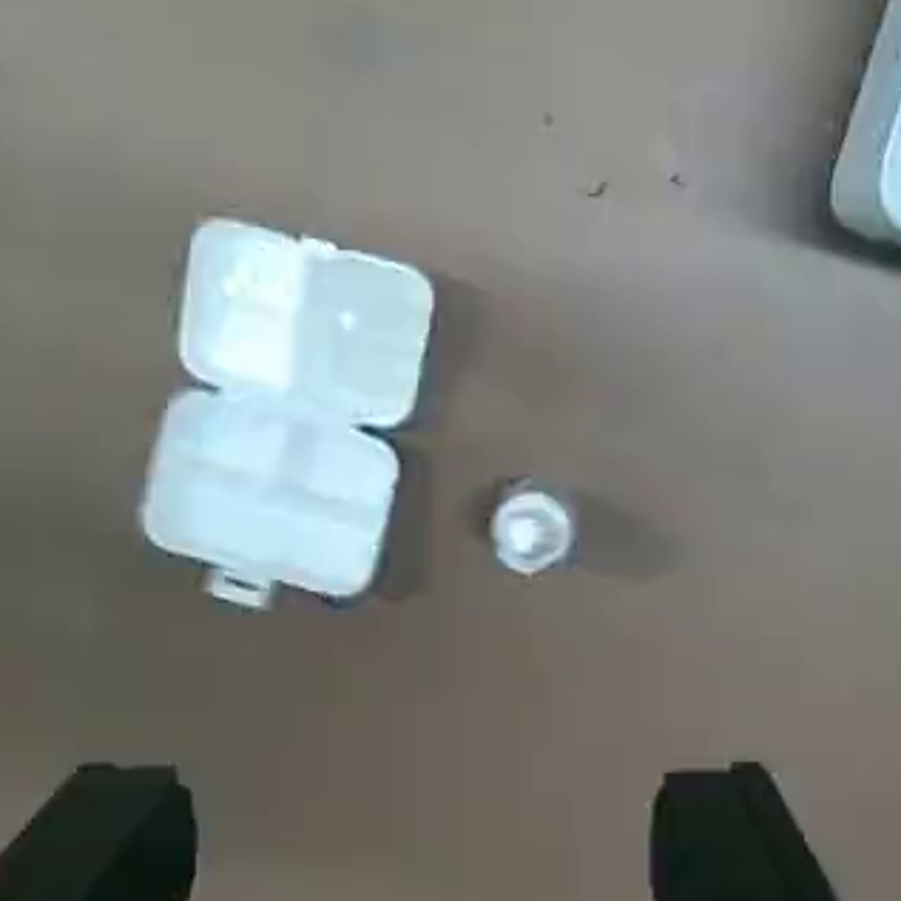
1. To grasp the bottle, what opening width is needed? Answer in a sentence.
To fit around the bottle, the fingers should spread 36 mm.
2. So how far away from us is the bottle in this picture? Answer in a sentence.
Along the camera's viewing axis, the bottle is 462 mm out.
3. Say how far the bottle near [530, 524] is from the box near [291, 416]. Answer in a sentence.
The real-world distance between the bottle and the box is approximately 123 mm.
